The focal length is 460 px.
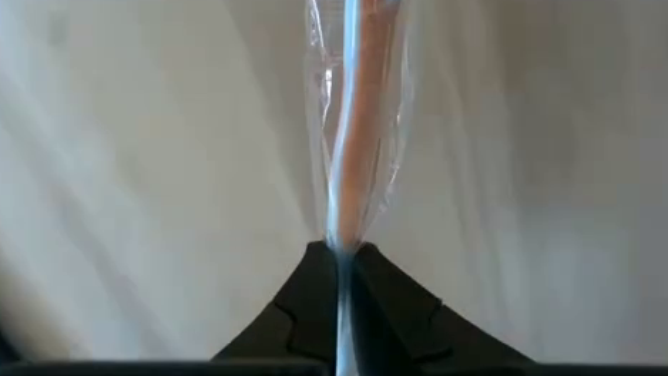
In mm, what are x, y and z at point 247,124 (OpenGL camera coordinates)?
(-25, 18, -129)

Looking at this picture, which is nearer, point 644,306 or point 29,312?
point 644,306

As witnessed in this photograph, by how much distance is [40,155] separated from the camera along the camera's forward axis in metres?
0.152

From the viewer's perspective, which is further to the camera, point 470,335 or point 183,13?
point 183,13

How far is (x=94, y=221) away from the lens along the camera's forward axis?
0.538 ft

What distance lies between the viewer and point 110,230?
0.165 metres

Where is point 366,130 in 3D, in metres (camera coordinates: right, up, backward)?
(0.008, 0.014, -0.114)

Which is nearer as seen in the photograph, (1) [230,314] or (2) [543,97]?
(2) [543,97]

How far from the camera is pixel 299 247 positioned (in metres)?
0.151

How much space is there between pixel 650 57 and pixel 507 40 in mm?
29

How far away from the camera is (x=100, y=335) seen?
8.16 inches

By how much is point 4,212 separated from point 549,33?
195 millimetres

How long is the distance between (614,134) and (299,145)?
77 millimetres

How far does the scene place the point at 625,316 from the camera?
140 mm

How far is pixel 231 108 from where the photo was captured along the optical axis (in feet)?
0.416

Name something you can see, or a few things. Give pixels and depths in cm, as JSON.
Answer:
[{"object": "wrapped pink toothbrush", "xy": [362, 90], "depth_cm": 11.3}]

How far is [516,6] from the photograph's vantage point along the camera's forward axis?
10.0 centimetres

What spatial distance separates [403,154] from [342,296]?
1.92 inches
